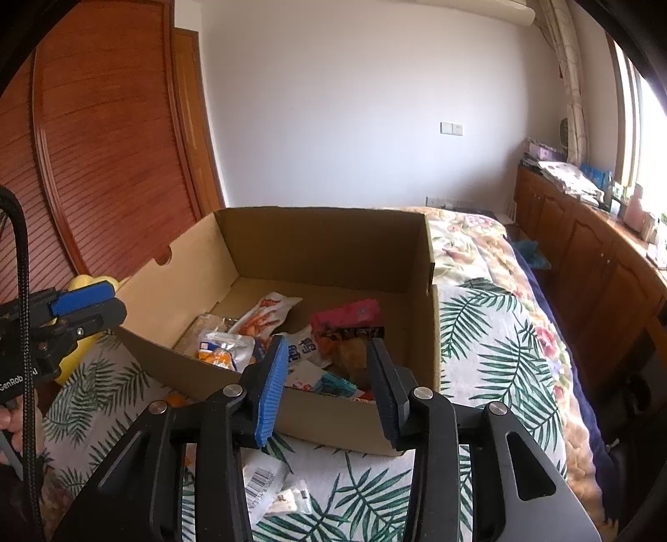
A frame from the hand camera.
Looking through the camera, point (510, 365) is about 23.3 cm away.
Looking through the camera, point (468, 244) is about 94.0 cm away.
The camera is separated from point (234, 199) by 222.2 cm.
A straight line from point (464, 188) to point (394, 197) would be 57.9 cm long.
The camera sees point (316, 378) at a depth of 24.1 cm.
